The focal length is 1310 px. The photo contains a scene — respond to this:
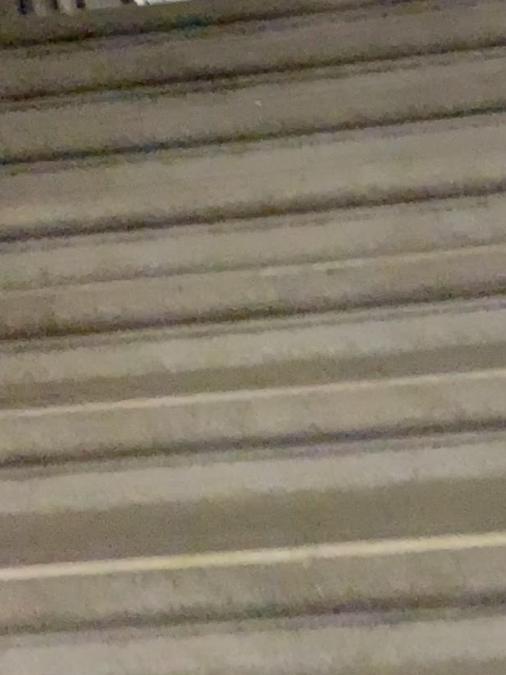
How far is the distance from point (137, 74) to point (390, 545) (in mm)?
1815

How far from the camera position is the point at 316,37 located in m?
3.07

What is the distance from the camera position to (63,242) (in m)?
2.43

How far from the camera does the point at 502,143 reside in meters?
2.50

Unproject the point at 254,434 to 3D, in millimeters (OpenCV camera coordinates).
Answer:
(3, 139, 1875)

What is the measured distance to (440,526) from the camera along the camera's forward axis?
5.41ft

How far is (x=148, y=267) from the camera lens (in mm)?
2301

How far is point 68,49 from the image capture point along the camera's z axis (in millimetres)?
3341

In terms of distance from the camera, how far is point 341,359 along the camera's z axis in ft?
6.57

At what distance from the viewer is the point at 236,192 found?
2492mm

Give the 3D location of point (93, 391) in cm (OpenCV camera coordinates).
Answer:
(-24, 8, 204)

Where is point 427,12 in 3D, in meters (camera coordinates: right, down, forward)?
(0.41, -0.75, 3.08)

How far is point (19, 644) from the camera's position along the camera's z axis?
1.65 m
